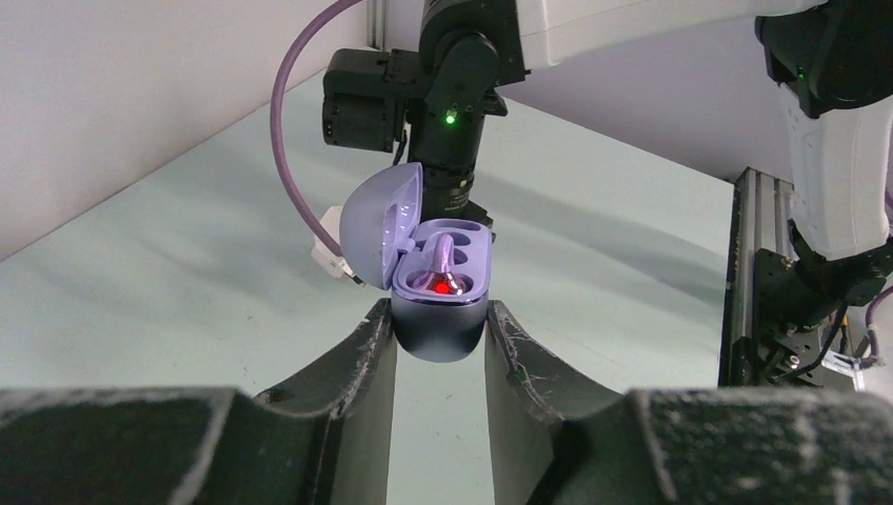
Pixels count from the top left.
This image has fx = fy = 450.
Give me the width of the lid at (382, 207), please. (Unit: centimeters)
2.1 cm

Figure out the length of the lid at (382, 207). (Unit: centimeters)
3.4 cm

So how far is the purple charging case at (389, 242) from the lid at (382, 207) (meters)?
0.010 m

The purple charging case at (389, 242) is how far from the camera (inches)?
4.7 in

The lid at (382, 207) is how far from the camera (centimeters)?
12.0 cm

